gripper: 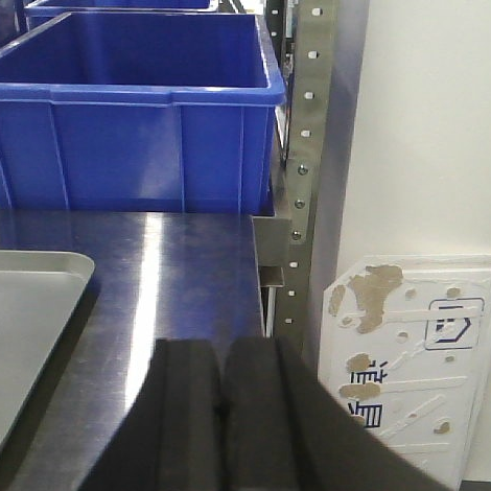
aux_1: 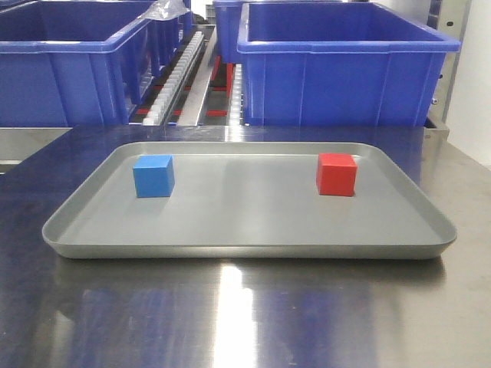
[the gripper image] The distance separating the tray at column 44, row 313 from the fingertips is 30.0cm.
